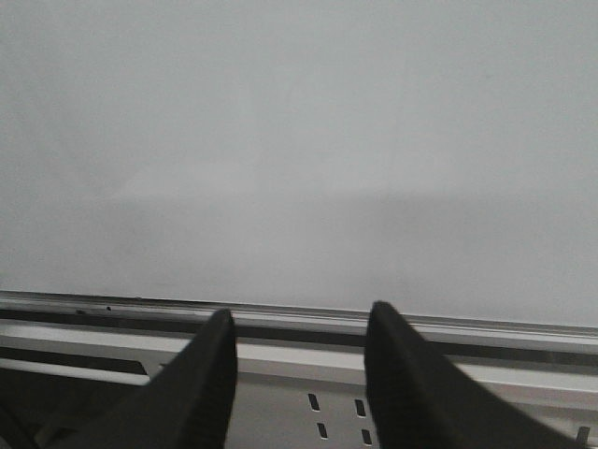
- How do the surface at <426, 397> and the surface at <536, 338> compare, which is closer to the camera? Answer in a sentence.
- Of the surface at <426, 397> and the surface at <536, 338>, the lower depth value goes to the surface at <426, 397>.
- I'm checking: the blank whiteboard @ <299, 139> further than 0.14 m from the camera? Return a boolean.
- true
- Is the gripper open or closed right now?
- The gripper is open, with a gap between its two fingers.
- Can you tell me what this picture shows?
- Two blurry dark gripper fingers point up toward a large, blank, pale board-like surface with metallic rails along its lower edge and a grey slotted panel below.
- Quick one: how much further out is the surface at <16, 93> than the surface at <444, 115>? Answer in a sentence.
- The additional distance from the camera to the surface at <16, 93>, beyond the surface at <444, 115>, is 0.059 m.
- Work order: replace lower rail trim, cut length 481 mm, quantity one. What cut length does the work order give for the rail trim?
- 481 mm
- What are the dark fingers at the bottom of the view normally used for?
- They are normally used for grasping and holding objects.
